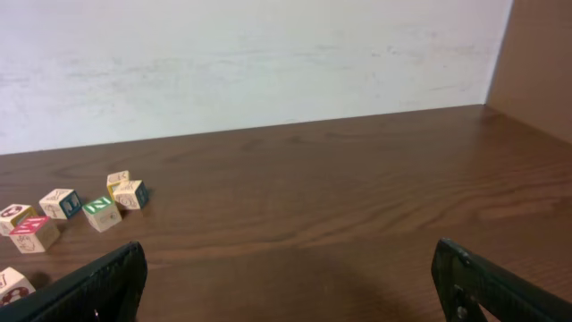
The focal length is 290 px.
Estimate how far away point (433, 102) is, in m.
0.652
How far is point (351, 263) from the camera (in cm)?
30.2
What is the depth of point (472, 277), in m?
0.076
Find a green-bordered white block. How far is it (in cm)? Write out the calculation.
Pixel: (102, 211)
Opposite edges: (95, 199), (109, 227)
Apparent span = sqrt((109 - 95)^2 + (227 - 199)^2) = 31 px
Real span: about 4.0 cm
Distance from the camera = focal length * real span / apparent span = 290 * 4.0 / 31 = 37.4 cm
